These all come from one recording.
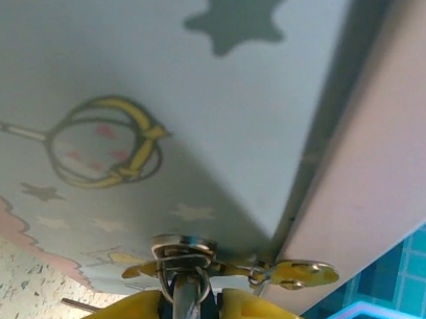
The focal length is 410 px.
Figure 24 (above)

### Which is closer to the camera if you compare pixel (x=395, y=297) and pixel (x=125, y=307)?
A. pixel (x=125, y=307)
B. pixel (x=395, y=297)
A. pixel (x=125, y=307)

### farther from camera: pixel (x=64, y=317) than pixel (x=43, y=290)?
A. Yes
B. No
A. Yes

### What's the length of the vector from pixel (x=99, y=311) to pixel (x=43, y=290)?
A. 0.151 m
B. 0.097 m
B. 0.097 m

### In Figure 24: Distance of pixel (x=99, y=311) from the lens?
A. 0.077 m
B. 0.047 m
A. 0.077 m

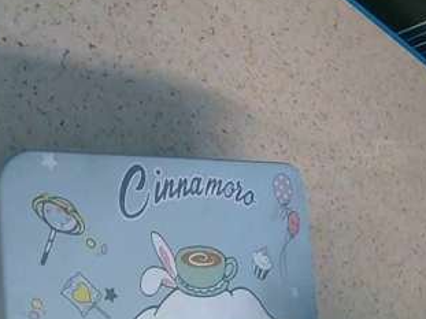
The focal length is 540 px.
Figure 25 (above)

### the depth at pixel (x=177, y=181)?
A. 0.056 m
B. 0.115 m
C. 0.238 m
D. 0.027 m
C. 0.238 m

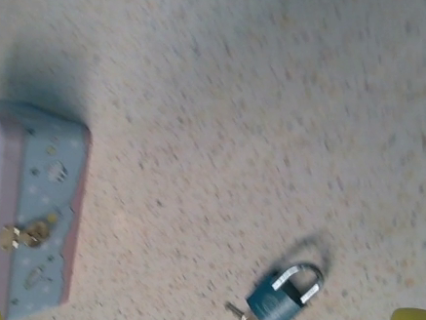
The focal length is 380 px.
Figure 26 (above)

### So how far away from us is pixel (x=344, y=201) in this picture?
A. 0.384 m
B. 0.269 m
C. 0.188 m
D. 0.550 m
C. 0.188 m

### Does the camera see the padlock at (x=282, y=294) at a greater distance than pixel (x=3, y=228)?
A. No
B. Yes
A. No

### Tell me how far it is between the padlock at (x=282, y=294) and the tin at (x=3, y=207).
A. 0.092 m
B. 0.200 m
B. 0.200 m

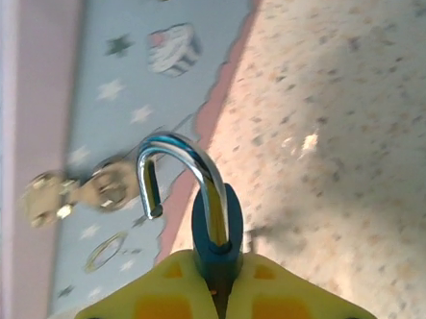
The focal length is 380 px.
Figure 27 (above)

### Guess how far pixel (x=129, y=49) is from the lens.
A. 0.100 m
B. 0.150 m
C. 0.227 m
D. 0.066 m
A. 0.100 m

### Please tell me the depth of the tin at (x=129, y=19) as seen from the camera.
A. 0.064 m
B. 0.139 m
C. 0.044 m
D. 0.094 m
D. 0.094 m

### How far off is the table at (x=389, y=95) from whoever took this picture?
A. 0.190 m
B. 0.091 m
B. 0.091 m

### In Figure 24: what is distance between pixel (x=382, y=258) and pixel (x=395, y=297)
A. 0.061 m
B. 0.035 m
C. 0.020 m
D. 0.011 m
A. 0.061 m

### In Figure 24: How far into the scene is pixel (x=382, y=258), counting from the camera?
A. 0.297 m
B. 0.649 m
B. 0.649 m

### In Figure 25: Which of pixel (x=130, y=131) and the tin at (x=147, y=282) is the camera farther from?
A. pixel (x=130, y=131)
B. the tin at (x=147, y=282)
A. pixel (x=130, y=131)

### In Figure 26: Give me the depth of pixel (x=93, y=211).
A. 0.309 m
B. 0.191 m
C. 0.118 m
A. 0.309 m

